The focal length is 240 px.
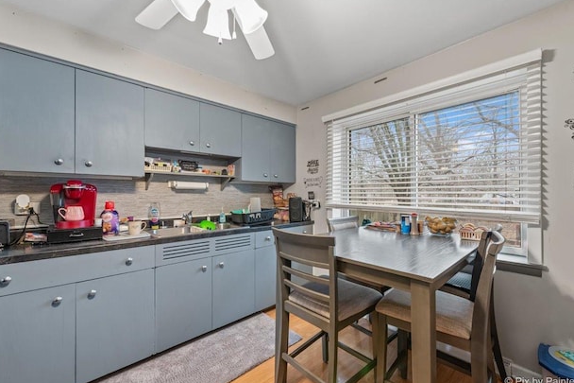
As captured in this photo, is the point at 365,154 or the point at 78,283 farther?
the point at 365,154

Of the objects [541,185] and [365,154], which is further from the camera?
[365,154]

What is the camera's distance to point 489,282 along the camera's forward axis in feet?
3.40

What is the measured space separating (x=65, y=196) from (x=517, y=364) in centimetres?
335

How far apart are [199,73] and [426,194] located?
8.04 ft

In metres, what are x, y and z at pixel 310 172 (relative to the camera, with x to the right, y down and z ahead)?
(0.31, -0.25, 3.19)

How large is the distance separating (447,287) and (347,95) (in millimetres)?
2110

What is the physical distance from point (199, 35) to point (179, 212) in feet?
5.36

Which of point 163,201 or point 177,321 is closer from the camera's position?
point 177,321

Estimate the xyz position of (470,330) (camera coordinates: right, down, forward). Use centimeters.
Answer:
(85, 64, 109)

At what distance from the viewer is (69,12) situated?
5.55 ft

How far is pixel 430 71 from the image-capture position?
2094 mm

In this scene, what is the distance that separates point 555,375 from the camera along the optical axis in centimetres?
131

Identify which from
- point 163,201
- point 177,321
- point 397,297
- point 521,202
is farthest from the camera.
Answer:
point 163,201

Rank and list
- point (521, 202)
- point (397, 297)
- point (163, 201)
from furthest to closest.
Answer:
point (163, 201)
point (521, 202)
point (397, 297)

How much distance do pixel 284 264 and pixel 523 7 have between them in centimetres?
226

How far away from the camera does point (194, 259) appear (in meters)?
2.04

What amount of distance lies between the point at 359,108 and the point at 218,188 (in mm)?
1819

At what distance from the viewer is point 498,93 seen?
5.86 feet

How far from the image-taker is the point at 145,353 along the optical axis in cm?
179

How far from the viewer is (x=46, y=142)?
170cm

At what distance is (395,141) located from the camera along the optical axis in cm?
239

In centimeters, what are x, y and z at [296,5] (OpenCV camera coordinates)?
(7, -119, 157)
